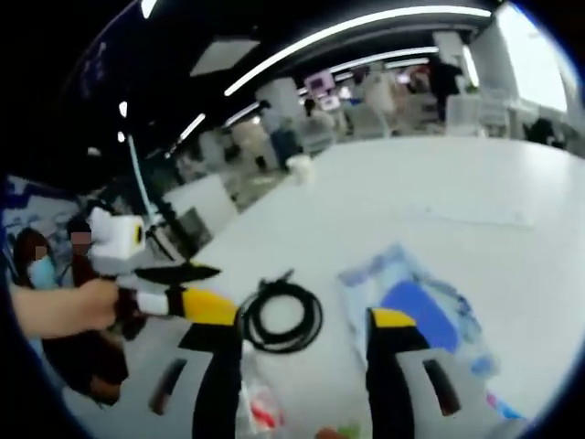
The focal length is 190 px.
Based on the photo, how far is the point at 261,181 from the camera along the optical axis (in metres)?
3.775

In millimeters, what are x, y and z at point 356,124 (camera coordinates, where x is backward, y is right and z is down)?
(-1905, 610, -1101)

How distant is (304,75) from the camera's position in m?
4.298

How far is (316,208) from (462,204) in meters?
0.321

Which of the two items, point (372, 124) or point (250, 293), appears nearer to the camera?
point (250, 293)

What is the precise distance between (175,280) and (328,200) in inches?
14.45

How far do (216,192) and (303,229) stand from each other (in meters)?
1.677

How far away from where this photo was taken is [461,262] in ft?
0.627

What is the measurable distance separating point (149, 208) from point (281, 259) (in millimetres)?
382

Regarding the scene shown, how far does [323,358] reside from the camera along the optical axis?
6.77 inches

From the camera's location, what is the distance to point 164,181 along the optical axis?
377.2 centimetres

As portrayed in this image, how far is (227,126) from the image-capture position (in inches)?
181.61

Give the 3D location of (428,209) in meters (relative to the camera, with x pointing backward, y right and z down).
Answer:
(-0.301, 0.233, -0.025)

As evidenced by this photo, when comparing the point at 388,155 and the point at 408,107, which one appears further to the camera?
the point at 408,107

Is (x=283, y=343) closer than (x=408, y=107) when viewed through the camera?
Yes

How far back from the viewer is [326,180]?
57.9cm

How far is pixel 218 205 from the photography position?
1.828 metres
